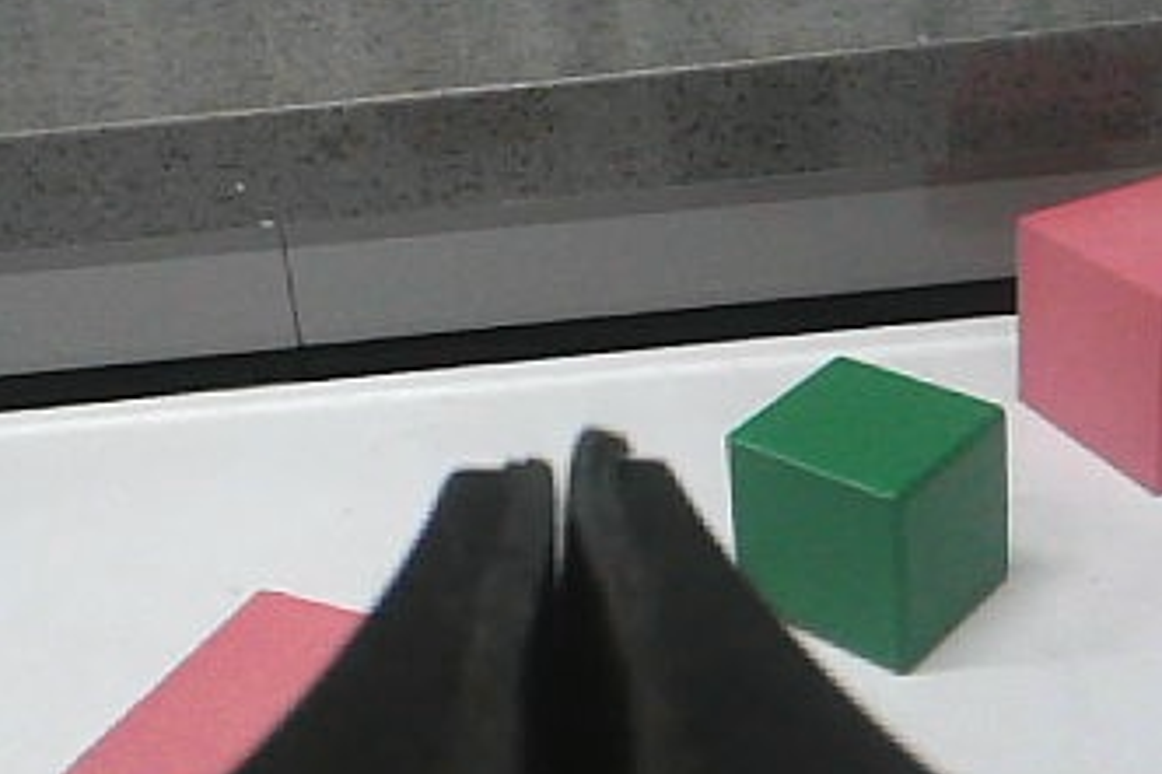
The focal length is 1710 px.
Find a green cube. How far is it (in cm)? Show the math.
Pixel: (869, 513)
Endpoints: (866, 365), (866, 656)
Apparent span = 656 - 365 = 291 px
Physical span ≈ 7.2 cm
Depth = focal length · physical span / apparent span = 1710 · 7.2 / 291 = 42.3 cm
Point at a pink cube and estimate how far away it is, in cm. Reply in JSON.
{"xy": [208, 733], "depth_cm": 32.3}
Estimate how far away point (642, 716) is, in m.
0.085
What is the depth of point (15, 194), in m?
0.543
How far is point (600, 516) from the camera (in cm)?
11.0
